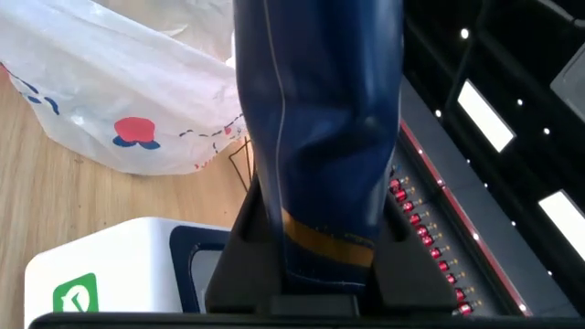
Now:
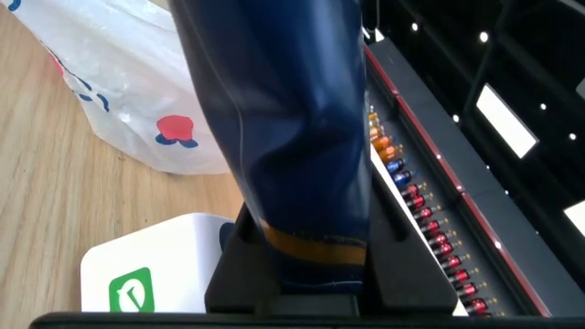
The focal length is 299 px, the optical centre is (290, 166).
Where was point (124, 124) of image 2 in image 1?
[78, 127]
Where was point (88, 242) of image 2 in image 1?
[36, 248]
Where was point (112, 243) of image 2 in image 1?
[59, 249]
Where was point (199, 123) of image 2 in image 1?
[163, 125]
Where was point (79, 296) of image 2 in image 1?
[22, 302]
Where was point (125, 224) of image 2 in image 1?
[81, 228]
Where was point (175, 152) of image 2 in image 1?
[136, 153]
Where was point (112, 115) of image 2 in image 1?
[64, 118]
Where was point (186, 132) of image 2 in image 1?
[148, 134]
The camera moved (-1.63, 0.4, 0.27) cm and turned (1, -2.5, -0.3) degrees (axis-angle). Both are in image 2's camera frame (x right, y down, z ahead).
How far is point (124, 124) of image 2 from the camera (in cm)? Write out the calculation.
In image 1: (78, 127)
Lens distortion: small
Corrected for the turn = (78, 127) rotated by (-1, 2.5, 0.3) degrees = (98, 132)
Disparity in x = 98 - 124 = -26 px
Pixels from centre = 98 - 290 = -192 px
Depth = (focal length * move right - pixels from centre * move ahead) / disparity = (299 * (-1.63) - (-192) * 0.27) / (-26) = (-487.37 - (-51.84)) / (-26) = -435.53 / (-26) = 16.8 cm
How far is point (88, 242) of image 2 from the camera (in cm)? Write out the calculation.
In image 1: (36, 248)
Lens distortion: small
Corrected for the turn = (36, 248) rotated by (-1, 2.5, 0.3) degrees = (56, 249)
Disparity in x = 56 - 88 = -32 px
Pixels from centre = 56 - 290 = -234 px
Depth = (focal length * move right - pixels from centre * move ahead) / disparity = (299 * (-1.63) - (-234) * 0.27) / (-32) = (-487.37 - (-63.18)) / (-32) = -424.19 / (-32) = 13.3 cm
